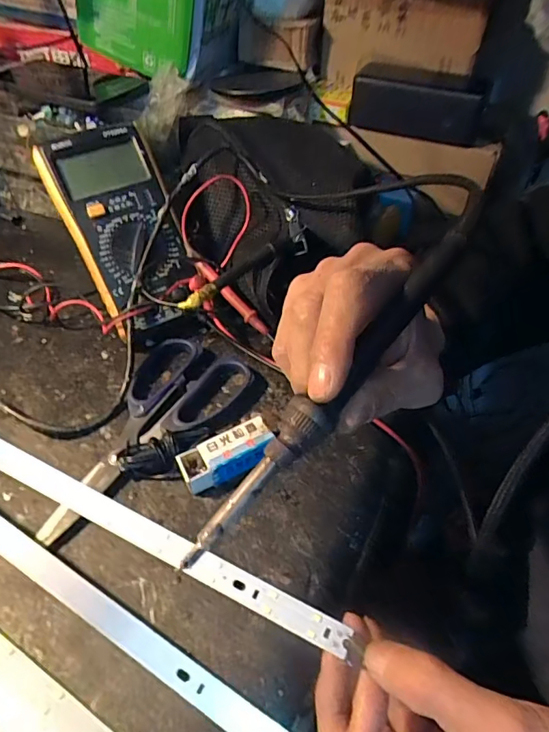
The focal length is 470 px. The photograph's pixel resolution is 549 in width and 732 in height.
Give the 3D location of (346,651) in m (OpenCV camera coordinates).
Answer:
(0.036, 0.144, 0.238)

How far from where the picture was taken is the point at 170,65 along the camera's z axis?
1.545ft

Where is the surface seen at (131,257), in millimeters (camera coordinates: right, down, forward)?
(-113, -86, 373)

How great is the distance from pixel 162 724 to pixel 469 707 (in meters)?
0.134

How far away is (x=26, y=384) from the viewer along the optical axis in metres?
0.362

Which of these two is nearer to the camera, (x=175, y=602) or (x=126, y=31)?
(x=175, y=602)

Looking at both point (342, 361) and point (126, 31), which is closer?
point (342, 361)

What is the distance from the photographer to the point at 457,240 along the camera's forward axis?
0.215m

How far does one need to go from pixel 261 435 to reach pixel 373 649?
13.0 cm

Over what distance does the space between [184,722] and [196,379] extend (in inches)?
8.20

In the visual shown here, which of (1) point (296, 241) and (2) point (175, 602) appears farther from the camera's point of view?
(1) point (296, 241)

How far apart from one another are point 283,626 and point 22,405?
0.785ft

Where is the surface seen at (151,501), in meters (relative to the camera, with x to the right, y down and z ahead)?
(-0.076, 0.084, 0.292)

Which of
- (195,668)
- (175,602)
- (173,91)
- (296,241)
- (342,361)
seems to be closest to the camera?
(342,361)

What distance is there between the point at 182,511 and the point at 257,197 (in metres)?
0.248

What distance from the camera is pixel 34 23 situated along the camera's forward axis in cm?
57.6

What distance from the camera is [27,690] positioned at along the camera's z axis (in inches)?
8.52

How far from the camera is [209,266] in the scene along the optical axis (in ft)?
1.239

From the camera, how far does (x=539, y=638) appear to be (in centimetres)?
35.8

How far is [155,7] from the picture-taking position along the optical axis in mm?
447

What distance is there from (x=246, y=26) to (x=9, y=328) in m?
0.384

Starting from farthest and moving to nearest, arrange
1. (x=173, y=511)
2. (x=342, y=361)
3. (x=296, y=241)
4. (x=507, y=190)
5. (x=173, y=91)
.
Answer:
(x=507, y=190), (x=173, y=91), (x=296, y=241), (x=173, y=511), (x=342, y=361)

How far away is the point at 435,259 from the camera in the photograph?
21.3 centimetres
